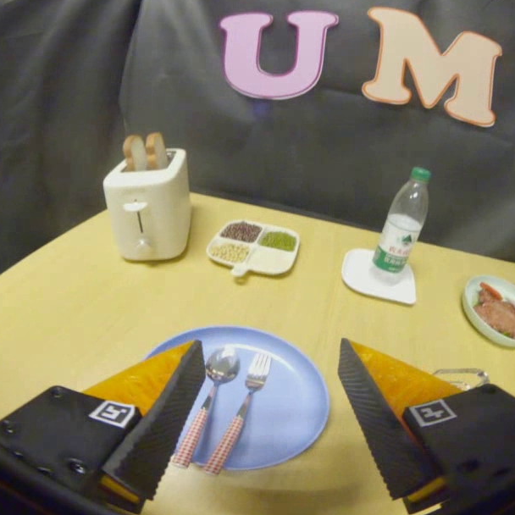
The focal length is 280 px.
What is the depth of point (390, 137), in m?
0.590
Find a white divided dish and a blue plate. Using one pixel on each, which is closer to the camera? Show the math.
White divided dish: pixel (268, 260), depth ≈ 48.6 cm
Blue plate: pixel (290, 404), depth ≈ 24.8 cm
Comparison: 24.8 < 48.6
Answer: blue plate
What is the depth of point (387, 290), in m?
0.452
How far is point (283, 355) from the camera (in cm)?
30.9
